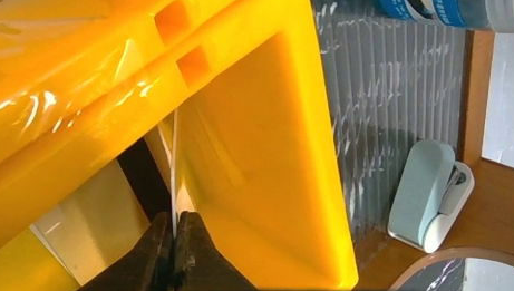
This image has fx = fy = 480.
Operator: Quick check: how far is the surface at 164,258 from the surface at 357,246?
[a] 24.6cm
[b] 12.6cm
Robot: a
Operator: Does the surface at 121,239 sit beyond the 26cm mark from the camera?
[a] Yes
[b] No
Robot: b
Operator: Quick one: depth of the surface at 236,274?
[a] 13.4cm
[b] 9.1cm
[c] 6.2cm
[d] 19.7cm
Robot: b
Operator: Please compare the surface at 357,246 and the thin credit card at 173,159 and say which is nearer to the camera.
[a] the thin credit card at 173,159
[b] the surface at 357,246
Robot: a
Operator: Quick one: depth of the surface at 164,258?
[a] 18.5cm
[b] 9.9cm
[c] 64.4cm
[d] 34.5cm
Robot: b
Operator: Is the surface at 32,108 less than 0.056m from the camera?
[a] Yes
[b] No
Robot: b
